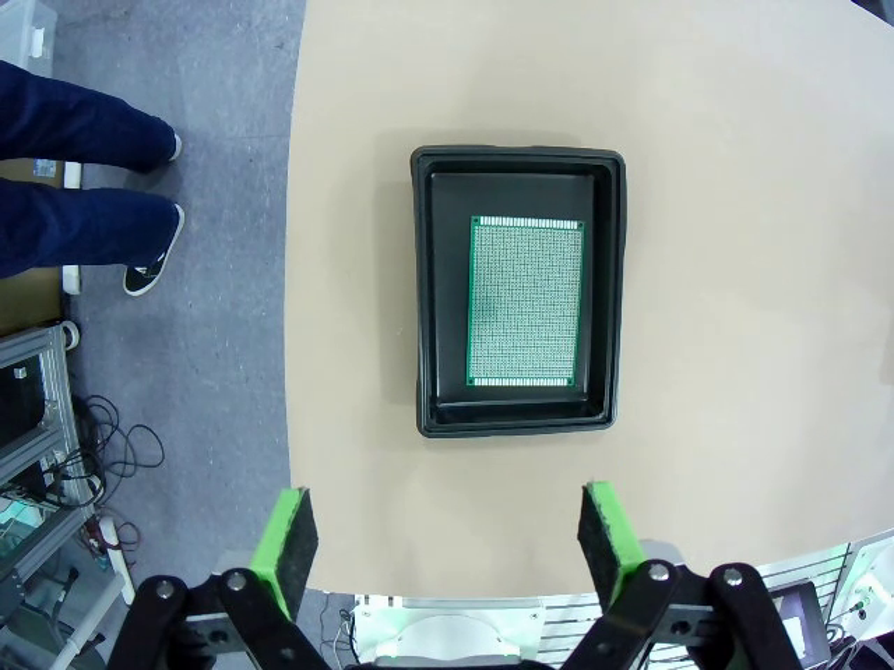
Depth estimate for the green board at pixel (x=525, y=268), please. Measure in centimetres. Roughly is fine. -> 34 cm
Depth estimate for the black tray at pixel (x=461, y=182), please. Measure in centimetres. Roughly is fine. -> 33 cm
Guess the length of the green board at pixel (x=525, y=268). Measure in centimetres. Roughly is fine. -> 12 cm
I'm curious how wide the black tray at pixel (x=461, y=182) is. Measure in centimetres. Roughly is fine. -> 13 cm
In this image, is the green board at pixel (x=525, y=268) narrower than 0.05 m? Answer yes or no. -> no
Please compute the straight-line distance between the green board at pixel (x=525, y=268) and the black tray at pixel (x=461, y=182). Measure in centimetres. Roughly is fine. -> 7 cm
